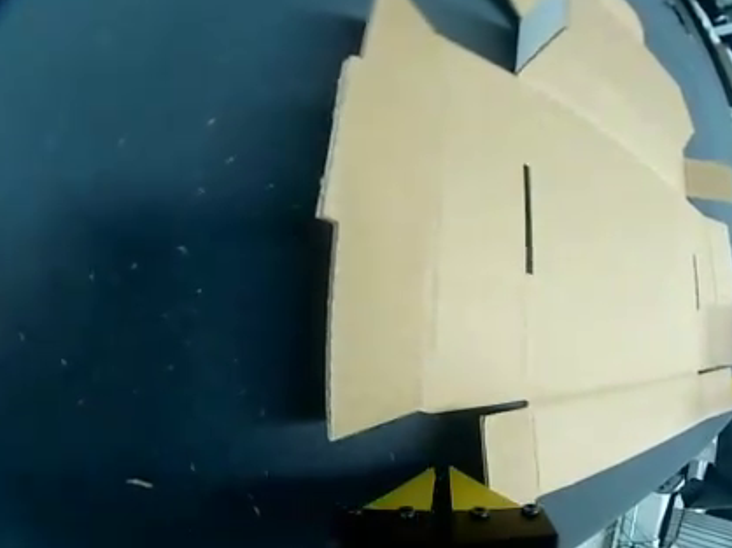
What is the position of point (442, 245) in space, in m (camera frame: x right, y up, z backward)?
(0.023, 0.009, -0.113)

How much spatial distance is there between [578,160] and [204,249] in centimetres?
16.0

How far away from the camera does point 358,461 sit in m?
0.094

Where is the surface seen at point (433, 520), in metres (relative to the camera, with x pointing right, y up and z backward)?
(0.013, -0.052, -0.065)

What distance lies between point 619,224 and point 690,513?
191.0cm

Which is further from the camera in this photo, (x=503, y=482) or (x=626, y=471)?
(x=626, y=471)

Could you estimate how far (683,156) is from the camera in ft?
0.722

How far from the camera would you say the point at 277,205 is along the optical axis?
0.315 feet

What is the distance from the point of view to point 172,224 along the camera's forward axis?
0.086 m

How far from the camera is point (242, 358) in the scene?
0.088m

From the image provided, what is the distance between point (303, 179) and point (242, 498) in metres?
0.087

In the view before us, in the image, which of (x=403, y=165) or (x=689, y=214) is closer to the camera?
(x=403, y=165)

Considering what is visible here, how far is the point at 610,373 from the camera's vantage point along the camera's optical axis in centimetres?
14.0

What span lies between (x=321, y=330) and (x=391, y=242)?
2.9 cm

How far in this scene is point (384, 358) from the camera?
0.295 ft

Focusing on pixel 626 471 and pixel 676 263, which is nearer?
pixel 626 471

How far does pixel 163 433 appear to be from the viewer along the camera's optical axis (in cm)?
7.7

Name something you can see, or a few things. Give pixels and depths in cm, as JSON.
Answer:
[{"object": "cardboard", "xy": [531, 245], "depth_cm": 12.9}]
